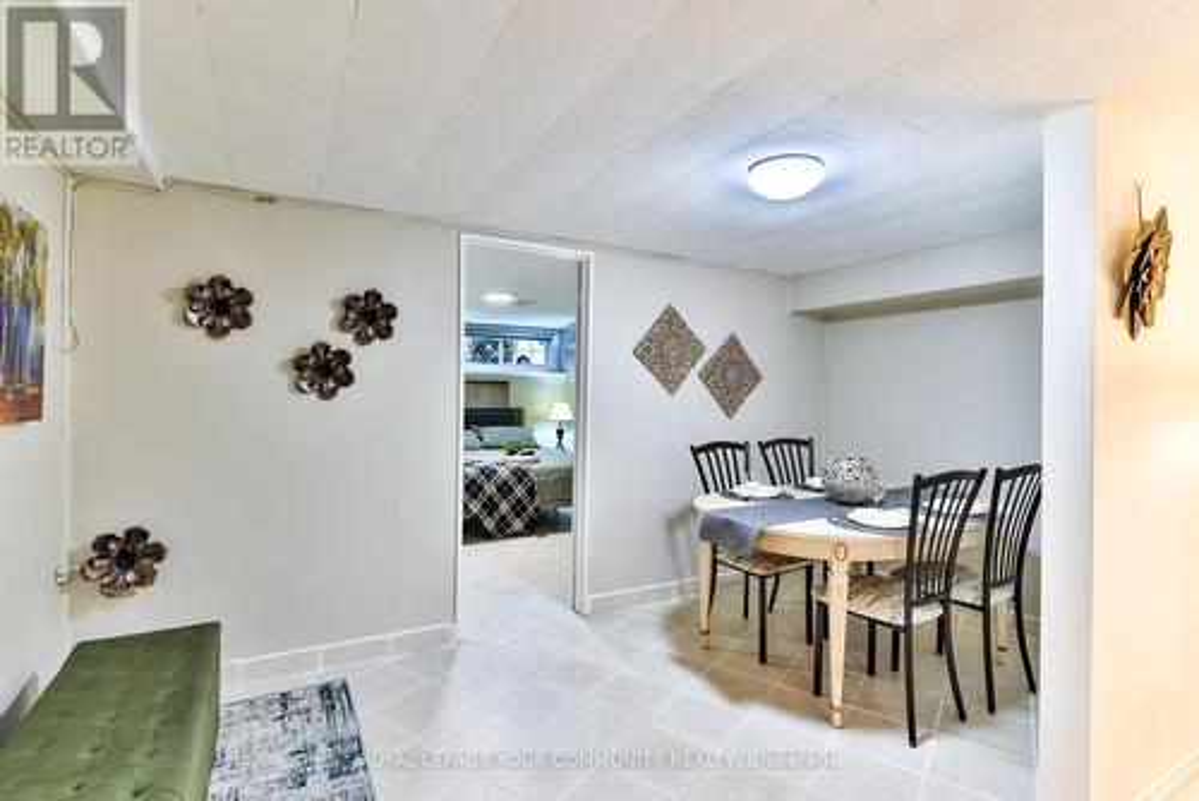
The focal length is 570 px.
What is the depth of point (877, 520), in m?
2.511
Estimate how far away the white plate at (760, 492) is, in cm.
309.4
